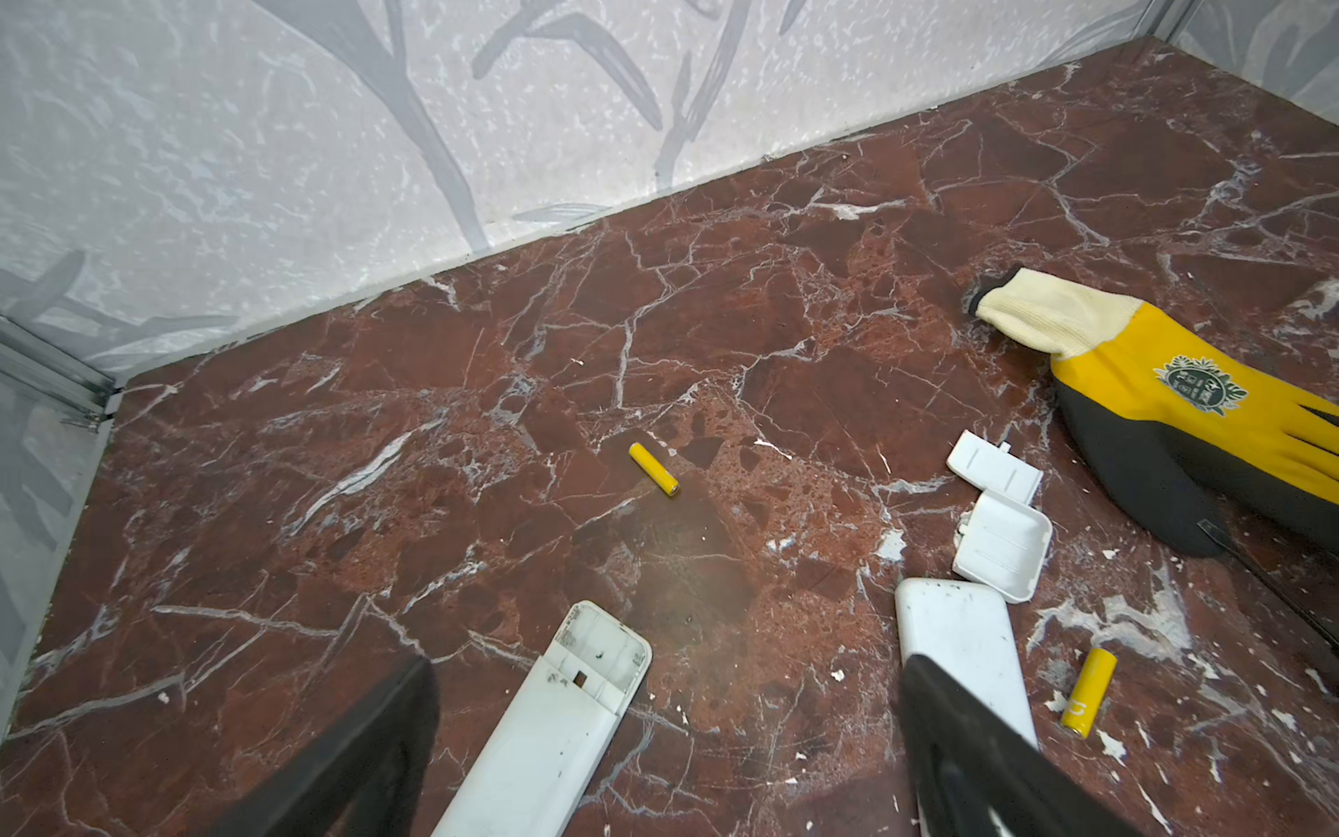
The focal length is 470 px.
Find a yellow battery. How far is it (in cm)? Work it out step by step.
Position in the image: (1095, 678)
Endpoints: (1073, 731), (1106, 651)
Span in the image = sqrt((1106 - 1073)^2 + (731 - 651)^2) = 87 px
True span: about 4.2 cm
Depth = focal length * true span / span in the image = 470 * 4.2 / 87 = 22.7 cm
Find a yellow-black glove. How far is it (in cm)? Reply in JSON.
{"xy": [1174, 416], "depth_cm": 27.4}
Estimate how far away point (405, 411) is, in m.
0.38
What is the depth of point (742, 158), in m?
0.50
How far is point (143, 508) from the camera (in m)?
0.36
